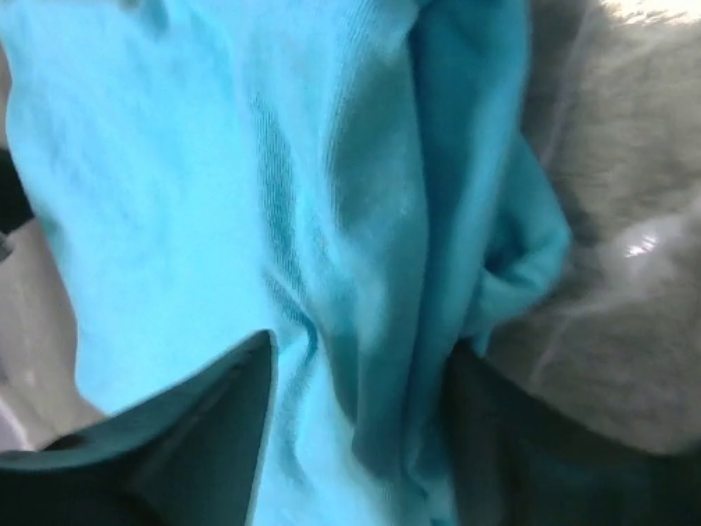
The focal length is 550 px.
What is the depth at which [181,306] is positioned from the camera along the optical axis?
22.1 centimetres

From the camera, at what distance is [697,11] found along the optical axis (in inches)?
3.49

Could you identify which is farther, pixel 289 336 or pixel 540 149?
pixel 289 336

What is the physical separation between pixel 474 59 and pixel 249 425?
0.09 m

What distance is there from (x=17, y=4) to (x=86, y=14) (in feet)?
0.21

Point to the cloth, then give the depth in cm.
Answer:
[398,362], 12.2 cm

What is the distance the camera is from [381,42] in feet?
0.32

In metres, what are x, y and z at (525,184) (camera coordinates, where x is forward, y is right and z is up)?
(0.112, 0.036, 0.016)

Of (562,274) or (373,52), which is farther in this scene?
(562,274)

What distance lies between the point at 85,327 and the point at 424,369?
22.6 centimetres

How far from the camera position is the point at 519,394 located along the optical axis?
96mm

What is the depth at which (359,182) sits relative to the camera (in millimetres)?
109

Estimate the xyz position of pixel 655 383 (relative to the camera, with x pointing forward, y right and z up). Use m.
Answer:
(0.114, 0.066, -0.026)

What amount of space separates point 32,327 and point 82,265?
12.23 inches

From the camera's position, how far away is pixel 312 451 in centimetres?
16.9

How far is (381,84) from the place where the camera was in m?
0.10

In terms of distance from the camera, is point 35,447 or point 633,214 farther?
point 35,447

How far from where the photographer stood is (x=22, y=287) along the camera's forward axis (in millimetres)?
496
